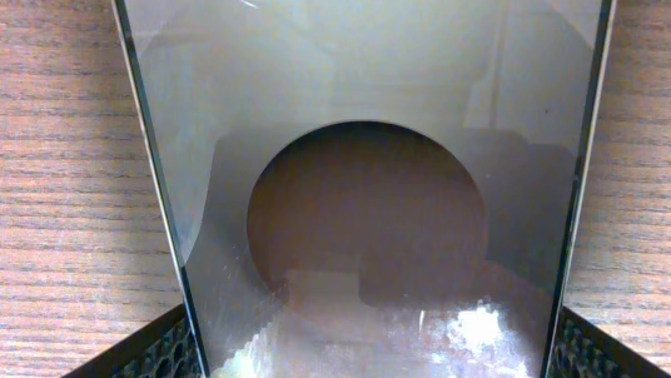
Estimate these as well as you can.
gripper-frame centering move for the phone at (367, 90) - 1 millimeter left / 55 millimeters up
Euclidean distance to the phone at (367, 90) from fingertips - 55 millimeters
